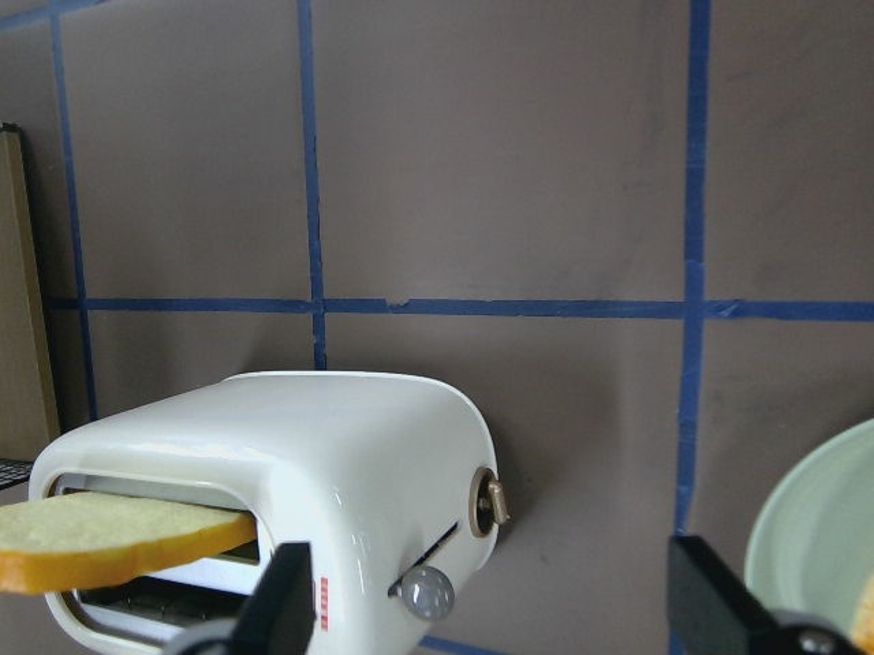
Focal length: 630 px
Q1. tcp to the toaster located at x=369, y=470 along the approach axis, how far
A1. Something like 125 mm.

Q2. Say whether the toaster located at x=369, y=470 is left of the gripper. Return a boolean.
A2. True

